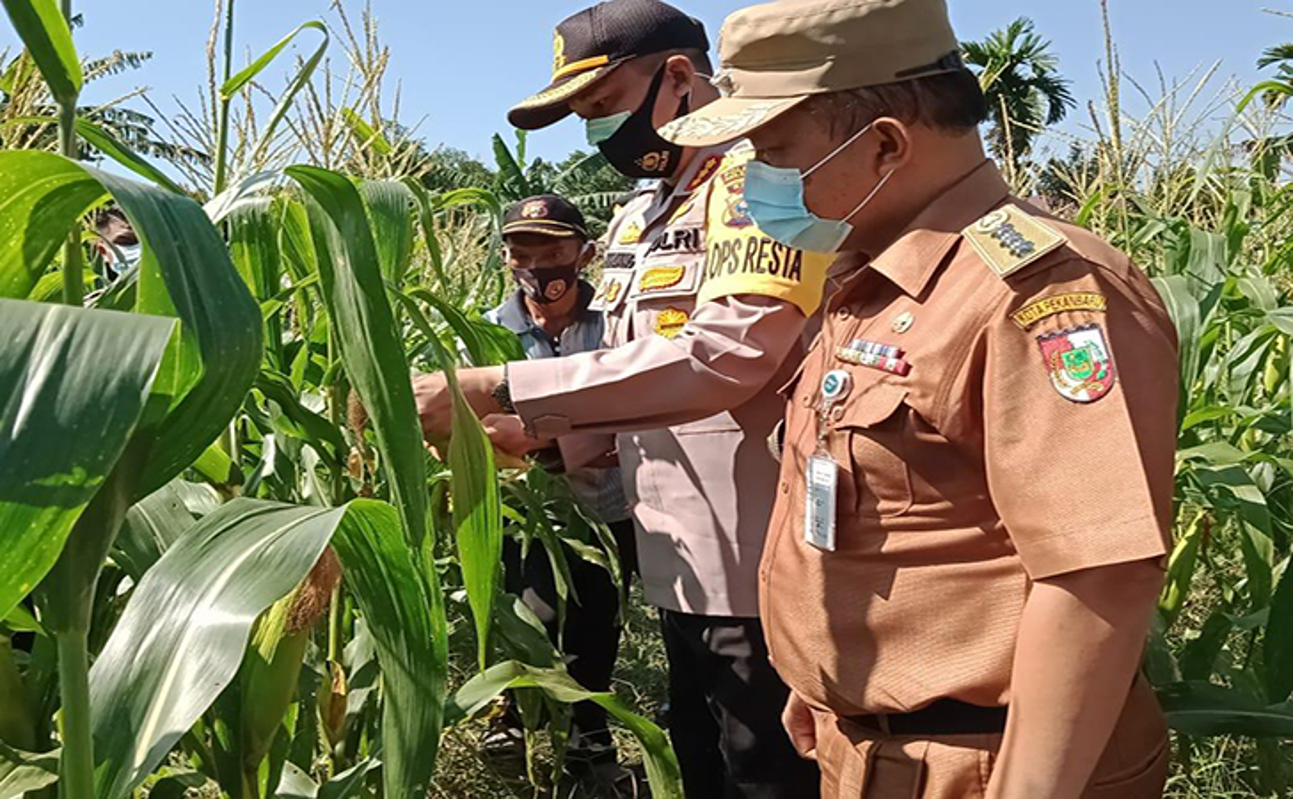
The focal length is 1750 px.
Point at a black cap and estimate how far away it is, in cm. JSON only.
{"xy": [546, 217], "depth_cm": 368.6}
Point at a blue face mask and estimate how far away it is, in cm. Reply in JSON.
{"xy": [793, 210], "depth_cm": 188.6}
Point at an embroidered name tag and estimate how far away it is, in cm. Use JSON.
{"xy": [1057, 308], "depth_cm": 163.5}
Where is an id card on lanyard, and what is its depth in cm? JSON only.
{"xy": [824, 469], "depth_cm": 178.9}
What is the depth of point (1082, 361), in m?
1.610
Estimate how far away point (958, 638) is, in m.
1.727
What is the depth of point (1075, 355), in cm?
161.4
